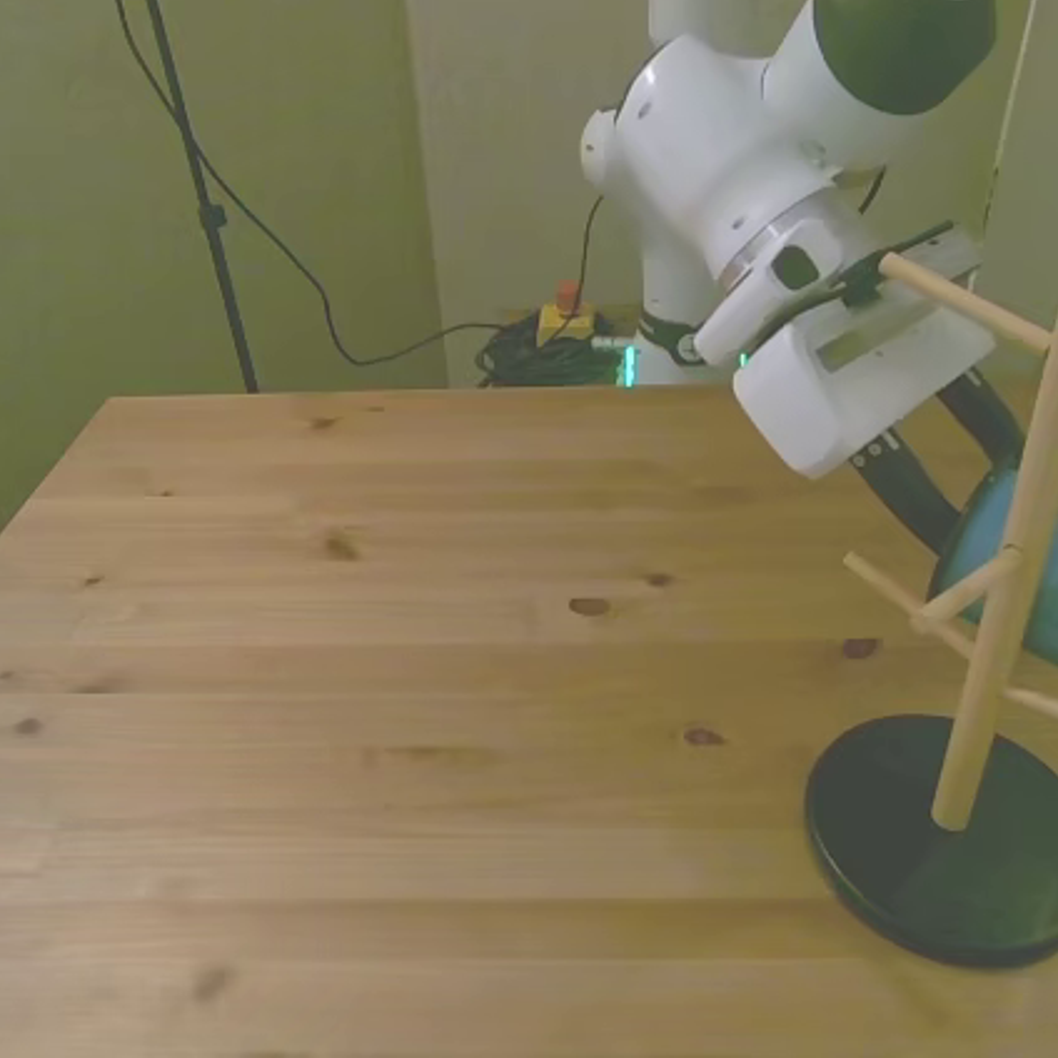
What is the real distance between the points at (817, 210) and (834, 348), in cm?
7.7
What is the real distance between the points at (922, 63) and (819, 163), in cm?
8.8
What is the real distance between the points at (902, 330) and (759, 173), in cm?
12.0
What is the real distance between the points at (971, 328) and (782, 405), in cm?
17.6
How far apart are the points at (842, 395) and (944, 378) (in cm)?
9.1
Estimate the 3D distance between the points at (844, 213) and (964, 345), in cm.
11.3
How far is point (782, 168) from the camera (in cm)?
54.2
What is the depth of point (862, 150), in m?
0.564
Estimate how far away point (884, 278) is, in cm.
57.5
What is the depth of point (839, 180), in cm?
58.9
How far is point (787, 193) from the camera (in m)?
0.535
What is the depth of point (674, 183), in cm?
55.3
